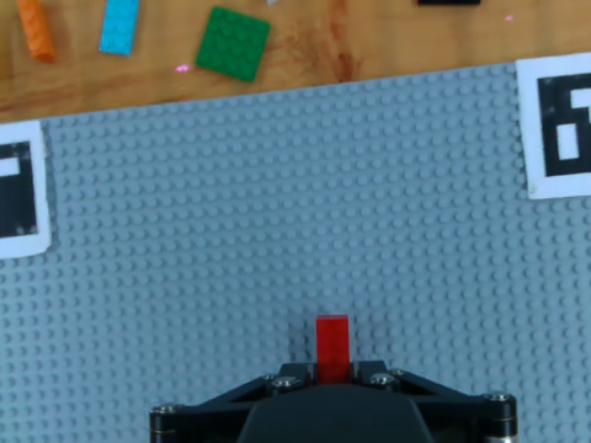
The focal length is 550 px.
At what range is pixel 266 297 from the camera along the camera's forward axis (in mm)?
290

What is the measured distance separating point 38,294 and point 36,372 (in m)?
0.041

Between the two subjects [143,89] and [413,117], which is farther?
[143,89]

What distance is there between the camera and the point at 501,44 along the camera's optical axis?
281mm

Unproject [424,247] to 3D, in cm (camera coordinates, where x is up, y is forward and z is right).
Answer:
(-1.4, 28.2, 6.6)

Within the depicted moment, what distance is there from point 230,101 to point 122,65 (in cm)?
6.3

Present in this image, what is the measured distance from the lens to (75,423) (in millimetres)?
302

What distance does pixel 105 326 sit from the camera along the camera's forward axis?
30.1cm

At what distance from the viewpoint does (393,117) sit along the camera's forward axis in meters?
0.286

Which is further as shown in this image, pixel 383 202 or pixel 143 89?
pixel 143 89

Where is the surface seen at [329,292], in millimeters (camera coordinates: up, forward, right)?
(-37, 286, 17)

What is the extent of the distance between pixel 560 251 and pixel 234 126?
18.0 cm

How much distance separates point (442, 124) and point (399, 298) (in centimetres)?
9.2

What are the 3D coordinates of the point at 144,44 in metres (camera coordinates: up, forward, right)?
(0.094, 0.307, -0.080)

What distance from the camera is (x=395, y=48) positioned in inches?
11.35

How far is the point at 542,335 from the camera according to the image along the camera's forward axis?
27.1 cm

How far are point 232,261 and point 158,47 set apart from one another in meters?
0.121

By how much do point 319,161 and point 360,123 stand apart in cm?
2.9

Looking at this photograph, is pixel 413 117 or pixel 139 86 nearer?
pixel 413 117

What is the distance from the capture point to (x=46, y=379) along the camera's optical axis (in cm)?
30.5

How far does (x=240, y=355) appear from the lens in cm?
29.2
